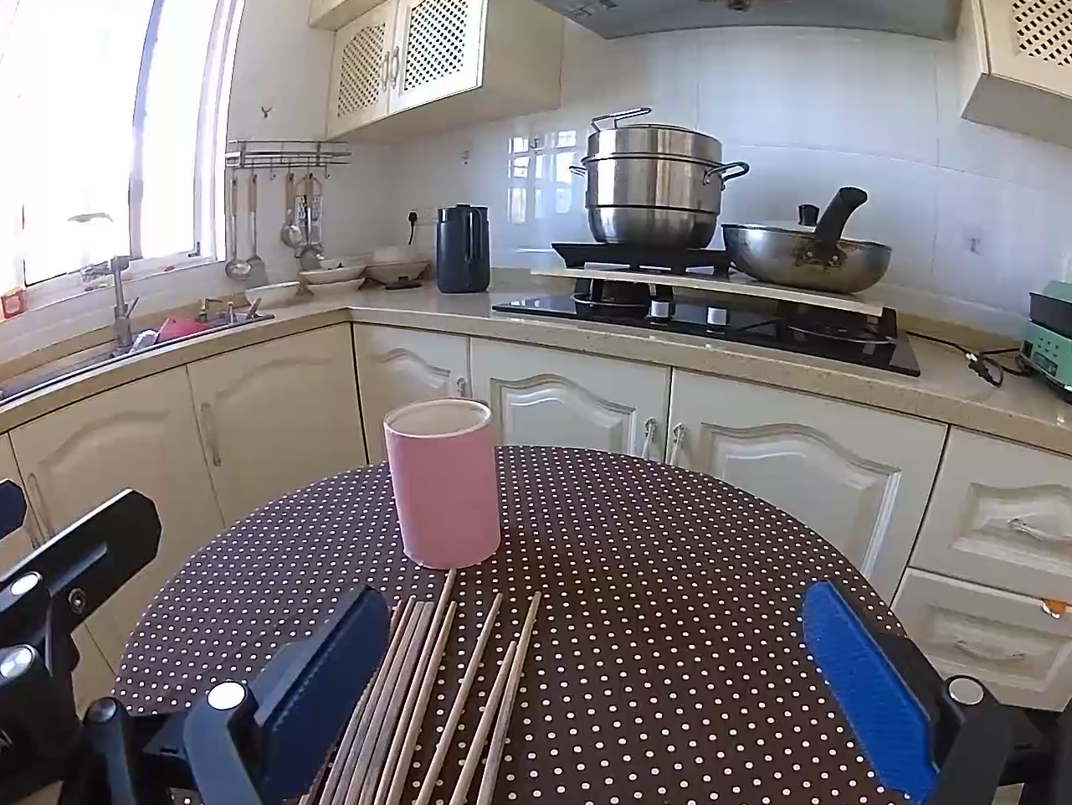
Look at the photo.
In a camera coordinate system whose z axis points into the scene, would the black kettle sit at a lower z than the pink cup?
No
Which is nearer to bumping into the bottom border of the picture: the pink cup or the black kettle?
The pink cup
